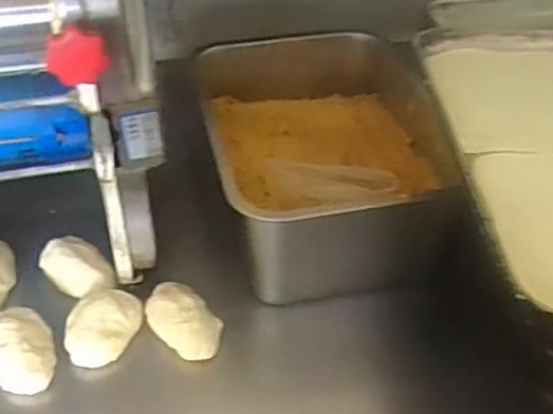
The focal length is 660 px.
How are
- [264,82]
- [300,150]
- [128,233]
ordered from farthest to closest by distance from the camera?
[264,82] > [300,150] > [128,233]

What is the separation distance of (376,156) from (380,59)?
170 mm

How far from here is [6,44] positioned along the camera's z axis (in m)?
0.603

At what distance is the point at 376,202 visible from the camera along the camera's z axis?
0.612 meters

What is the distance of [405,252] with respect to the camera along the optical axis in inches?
27.34

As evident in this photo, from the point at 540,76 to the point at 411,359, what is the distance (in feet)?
1.092

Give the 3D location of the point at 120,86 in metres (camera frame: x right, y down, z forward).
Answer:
(-0.131, -0.101, 0.549)

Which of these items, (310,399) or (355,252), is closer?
(355,252)

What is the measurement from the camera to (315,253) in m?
0.668

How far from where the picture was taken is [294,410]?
845 mm

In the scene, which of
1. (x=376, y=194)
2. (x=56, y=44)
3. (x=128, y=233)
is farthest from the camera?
(x=128, y=233)

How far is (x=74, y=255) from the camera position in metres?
0.707

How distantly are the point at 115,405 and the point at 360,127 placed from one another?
18.89 inches

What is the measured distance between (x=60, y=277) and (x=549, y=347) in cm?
49.5

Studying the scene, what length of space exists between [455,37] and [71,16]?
0.421 metres

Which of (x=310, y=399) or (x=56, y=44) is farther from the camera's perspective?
(x=310, y=399)

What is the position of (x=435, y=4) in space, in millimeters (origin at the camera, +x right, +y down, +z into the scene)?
(197, -252, 827)

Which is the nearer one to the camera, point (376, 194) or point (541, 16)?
point (376, 194)

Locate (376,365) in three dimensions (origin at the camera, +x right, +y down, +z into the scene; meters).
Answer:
(0.116, 0.184, 0.767)

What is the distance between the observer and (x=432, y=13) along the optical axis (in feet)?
2.682

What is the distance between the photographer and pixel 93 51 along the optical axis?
48.9 cm

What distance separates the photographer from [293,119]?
32.93 inches

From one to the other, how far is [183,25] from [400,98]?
441 mm
